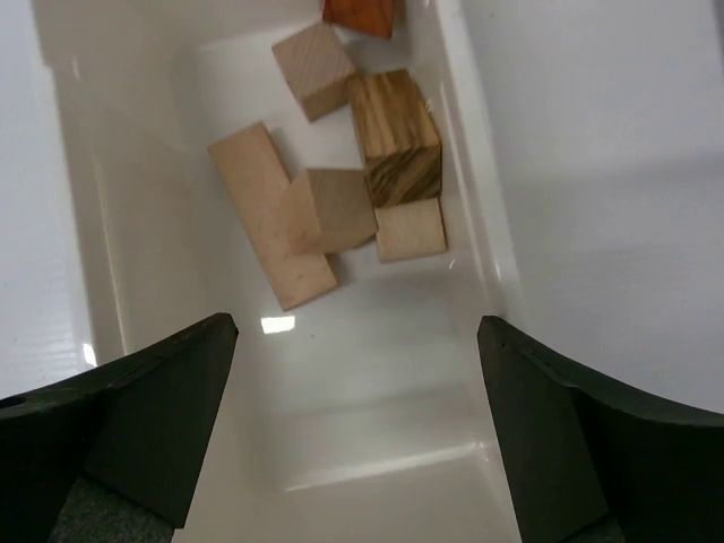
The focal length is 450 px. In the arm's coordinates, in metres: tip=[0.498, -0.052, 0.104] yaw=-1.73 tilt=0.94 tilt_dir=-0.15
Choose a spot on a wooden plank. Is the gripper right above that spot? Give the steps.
Wooden plank: pixel (244, 157)
Where the gripper would land: (364, 316)
Error right in the picture: about -0.058 m
Error up in the picture: about 0.077 m
Picture right, in the arm's axes = (cos(yaw), sin(yaw)) = (cos(-1.73), sin(-1.73)) = (-0.159, -0.987)
Picture up, in the arm's axes = (-sin(yaw), cos(yaw)) = (0.987, -0.159)
Move = error right * picture right + error up * picture up = -0.058 * (-0.159, -0.987) + 0.077 * (0.987, -0.159) = (0.085, 0.045) m
Goal = tip + move = (0.498, -0.052) + (0.085, 0.045) = (0.583, -0.007) m
Distance to move = sqrt(0.085^2 + 0.045^2) = 0.096 m
Lined up (within 0.02 m)? 0.096 >= 0.02, so no
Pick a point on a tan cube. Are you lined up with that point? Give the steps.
Tan cube: pixel (328, 214)
Where the gripper would land: (364, 316)
Error right in the picture: about -0.013 m
Error up in the picture: about 0.044 m
Picture right, in the arm's axes = (cos(yaw), sin(yaw)) = (cos(-1.73), sin(-1.73)) = (-0.159, -0.987)
Picture up, in the arm's axes = (-sin(yaw), cos(yaw)) = (0.987, -0.159)
Move = error right * picture right + error up * picture up = -0.013 * (-0.159, -0.987) + 0.044 * (0.987, -0.159) = (0.045, 0.006) m
Goal = tip + move = (0.498, -0.052) + (0.045, 0.006) = (0.543, -0.046) m
Distance to move = sqrt(0.045^2 + 0.006^2) = 0.045 m
Lined up (within 0.02 m)? 0.045 >= 0.02, so no
